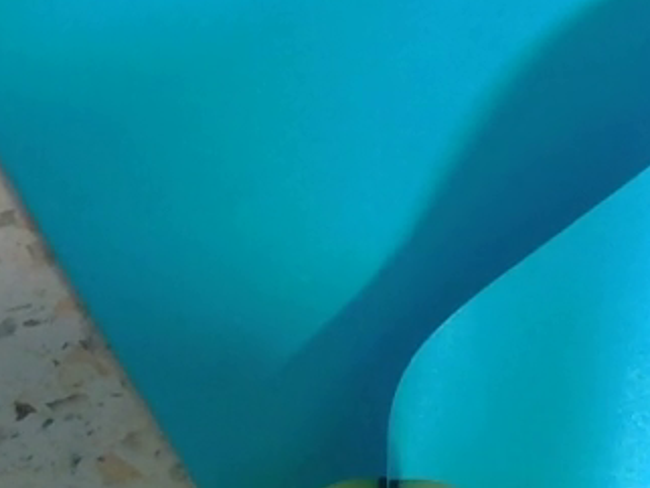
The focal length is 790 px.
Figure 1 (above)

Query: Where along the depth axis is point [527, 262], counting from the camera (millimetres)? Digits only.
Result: 102
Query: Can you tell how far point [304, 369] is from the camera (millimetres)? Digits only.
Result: 98
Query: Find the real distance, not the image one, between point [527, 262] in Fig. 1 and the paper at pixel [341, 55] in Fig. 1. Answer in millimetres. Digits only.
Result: 36
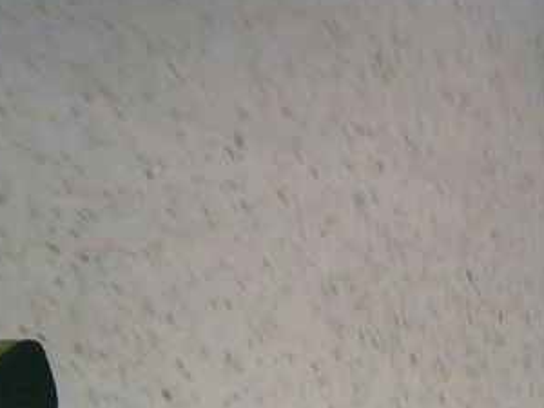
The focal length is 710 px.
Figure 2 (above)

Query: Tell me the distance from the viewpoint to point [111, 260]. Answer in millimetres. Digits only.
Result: 287
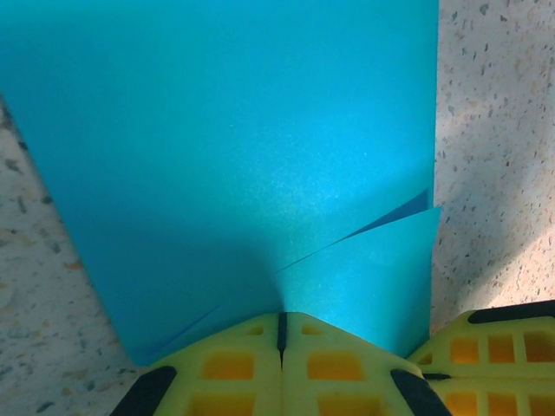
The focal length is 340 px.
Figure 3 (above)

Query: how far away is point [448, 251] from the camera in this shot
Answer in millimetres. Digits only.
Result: 130
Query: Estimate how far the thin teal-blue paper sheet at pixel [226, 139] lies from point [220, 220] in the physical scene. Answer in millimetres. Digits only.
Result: 18
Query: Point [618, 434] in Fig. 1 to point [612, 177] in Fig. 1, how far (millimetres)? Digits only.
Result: 35
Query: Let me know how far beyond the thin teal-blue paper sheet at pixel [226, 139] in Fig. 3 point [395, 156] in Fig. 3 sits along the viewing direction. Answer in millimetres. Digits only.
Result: 28
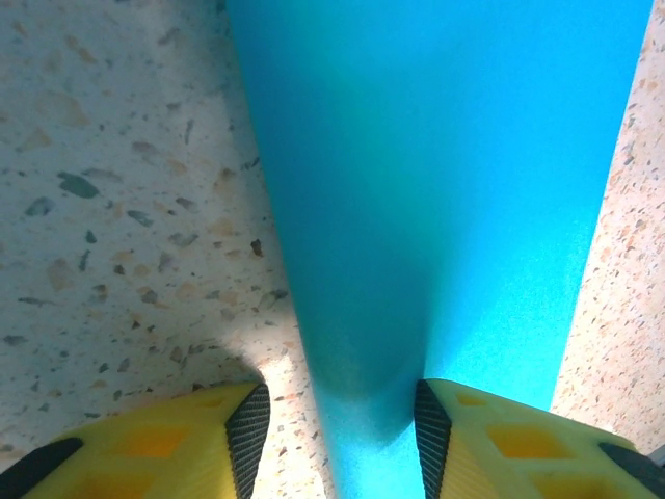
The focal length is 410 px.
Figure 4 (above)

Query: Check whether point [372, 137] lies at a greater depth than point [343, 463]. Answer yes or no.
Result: No.
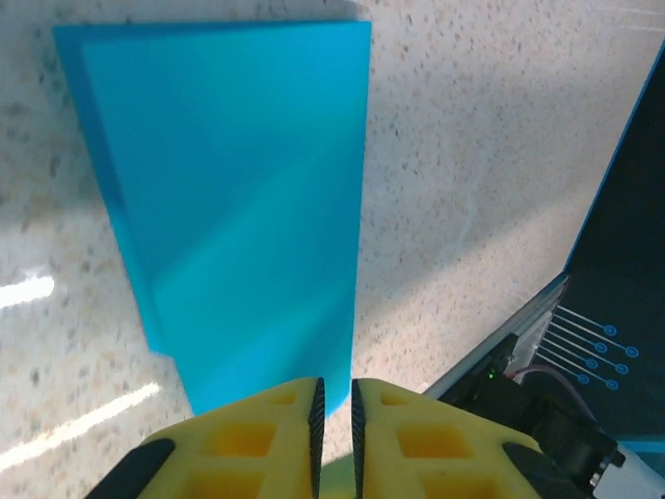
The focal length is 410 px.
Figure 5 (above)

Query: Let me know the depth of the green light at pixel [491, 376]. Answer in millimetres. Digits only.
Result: 472
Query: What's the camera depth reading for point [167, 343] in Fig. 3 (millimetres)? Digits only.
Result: 78
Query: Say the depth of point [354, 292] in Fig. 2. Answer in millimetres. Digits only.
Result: 327
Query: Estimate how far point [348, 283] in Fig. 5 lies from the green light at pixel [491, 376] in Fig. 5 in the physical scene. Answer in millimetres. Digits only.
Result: 360
